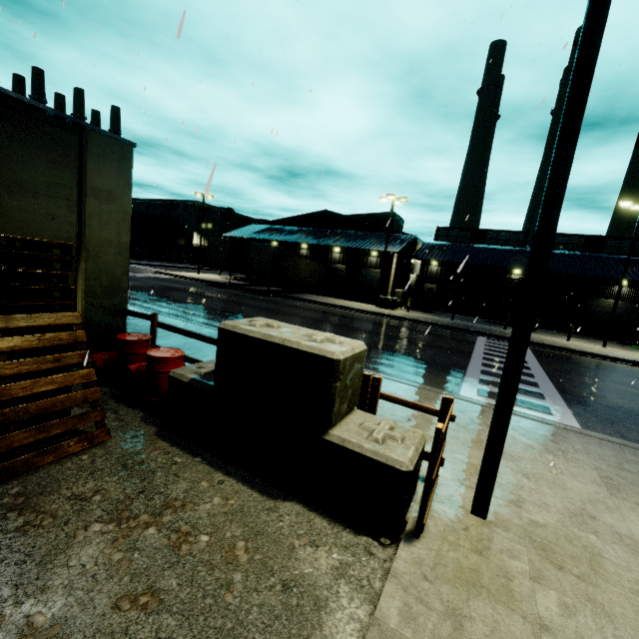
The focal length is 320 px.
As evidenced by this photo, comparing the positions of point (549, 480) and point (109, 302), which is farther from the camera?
point (109, 302)

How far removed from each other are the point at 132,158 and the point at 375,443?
25.3 feet

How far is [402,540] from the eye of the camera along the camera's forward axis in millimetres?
3465

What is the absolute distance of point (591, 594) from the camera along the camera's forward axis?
3.12m

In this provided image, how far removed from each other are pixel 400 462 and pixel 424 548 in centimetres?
91

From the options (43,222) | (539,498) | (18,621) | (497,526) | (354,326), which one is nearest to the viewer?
(18,621)

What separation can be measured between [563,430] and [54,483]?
9089mm

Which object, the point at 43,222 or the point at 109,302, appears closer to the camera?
the point at 43,222

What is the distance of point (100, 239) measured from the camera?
682 cm

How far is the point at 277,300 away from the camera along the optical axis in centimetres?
2683

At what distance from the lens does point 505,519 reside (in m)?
4.00

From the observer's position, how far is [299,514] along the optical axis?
382 cm

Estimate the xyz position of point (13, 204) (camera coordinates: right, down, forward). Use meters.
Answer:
(-5.44, -2.05, 5.68)

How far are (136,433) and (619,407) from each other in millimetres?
13325

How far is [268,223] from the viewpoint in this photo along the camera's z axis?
152 feet

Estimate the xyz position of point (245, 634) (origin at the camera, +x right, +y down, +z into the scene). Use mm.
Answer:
(-589, 2494, 2529)

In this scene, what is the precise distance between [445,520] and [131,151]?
891 cm

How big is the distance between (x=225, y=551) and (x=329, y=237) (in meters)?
37.2

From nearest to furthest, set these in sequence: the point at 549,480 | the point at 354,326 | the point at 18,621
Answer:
the point at 18,621
the point at 549,480
the point at 354,326

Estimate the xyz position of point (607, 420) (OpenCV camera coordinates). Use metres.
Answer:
(7.88, 2.77, 8.74)

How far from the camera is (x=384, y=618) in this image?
2648 millimetres

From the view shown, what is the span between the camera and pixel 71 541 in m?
3.10

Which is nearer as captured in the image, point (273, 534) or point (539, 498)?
point (273, 534)
